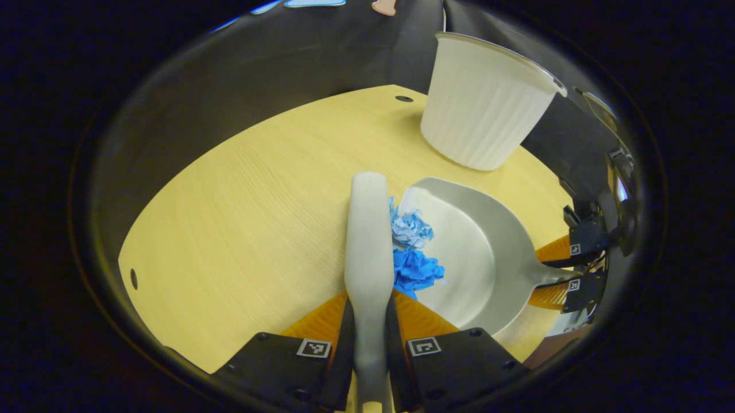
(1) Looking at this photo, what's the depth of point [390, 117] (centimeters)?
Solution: Around 38.0 centimeters.
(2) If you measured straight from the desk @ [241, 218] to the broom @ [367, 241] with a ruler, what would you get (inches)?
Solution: Around 7.5 inches.
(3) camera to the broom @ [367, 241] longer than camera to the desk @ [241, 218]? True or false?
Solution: False.
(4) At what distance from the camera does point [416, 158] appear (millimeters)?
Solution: Around 303 millimeters.
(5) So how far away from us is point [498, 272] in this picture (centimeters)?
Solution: Around 19.0 centimeters.
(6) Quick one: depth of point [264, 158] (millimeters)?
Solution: Around 278 millimeters.
